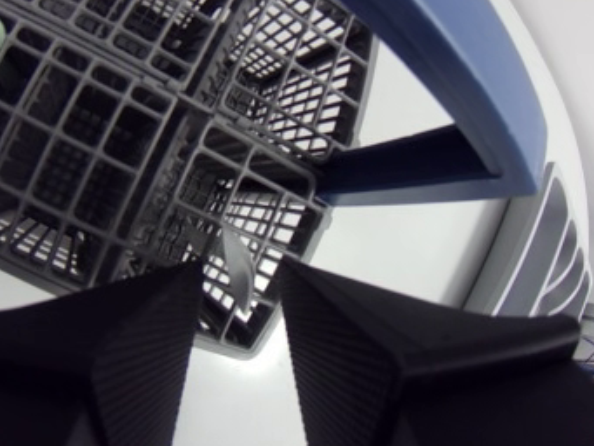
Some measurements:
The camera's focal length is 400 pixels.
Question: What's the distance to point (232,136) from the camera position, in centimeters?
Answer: 12.9 centimeters

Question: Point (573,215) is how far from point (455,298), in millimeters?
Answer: 221 millimeters

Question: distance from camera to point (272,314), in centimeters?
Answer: 13.9 centimeters

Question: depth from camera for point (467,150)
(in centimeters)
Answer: 7.9 centimeters

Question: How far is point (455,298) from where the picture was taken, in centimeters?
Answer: 38.8 centimeters

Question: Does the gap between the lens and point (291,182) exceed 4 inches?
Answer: yes

